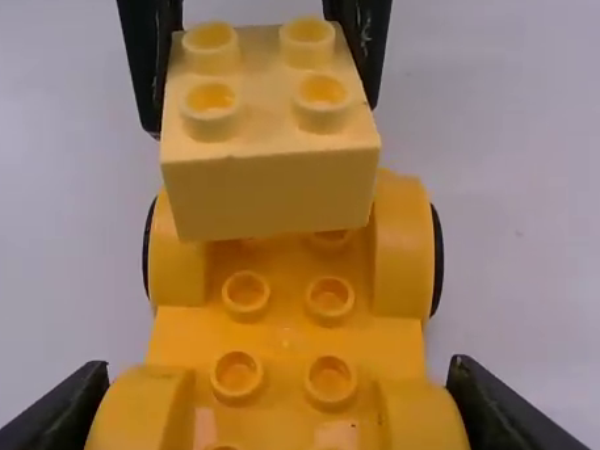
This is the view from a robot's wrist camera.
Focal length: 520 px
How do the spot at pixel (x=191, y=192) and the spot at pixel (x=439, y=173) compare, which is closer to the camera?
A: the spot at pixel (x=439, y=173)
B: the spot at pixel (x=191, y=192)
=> B
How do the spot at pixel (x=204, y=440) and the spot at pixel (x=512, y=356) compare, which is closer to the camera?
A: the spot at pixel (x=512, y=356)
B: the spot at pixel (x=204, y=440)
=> B
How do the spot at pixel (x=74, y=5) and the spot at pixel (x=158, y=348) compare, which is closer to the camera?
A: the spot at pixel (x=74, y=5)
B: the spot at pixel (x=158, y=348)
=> B
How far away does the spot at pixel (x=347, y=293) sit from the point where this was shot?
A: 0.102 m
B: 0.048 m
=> A
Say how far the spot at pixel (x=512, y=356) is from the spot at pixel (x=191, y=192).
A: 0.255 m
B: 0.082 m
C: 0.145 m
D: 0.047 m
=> B
